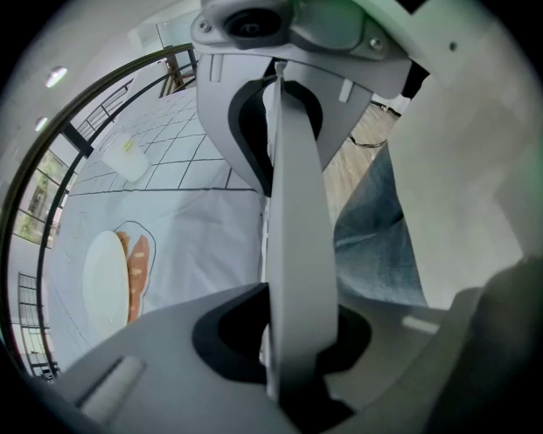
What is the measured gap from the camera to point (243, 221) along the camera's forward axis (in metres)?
0.13

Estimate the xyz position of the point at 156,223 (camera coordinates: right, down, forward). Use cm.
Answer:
(-13.9, 0.7, 13.1)

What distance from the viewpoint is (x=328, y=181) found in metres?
1.05

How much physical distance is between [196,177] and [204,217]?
0.06 meters

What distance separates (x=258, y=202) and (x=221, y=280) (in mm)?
86

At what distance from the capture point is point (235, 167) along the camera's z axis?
0.10 m

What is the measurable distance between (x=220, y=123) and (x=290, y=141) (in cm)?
4.4

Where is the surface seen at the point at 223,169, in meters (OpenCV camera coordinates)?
(-0.061, -0.060, 0.158)

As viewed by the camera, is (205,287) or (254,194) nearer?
(205,287)

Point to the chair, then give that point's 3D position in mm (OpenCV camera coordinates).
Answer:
(299, 230), at (12, 6, 55)

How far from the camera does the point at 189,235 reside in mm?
126

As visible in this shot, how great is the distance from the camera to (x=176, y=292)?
0.10 metres

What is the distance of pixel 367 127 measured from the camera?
1.45m

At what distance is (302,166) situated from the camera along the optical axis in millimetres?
66

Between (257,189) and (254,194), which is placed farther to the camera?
(254,194)

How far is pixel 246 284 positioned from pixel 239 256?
26 millimetres

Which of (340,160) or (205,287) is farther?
(340,160)

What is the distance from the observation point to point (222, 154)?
0.292ft
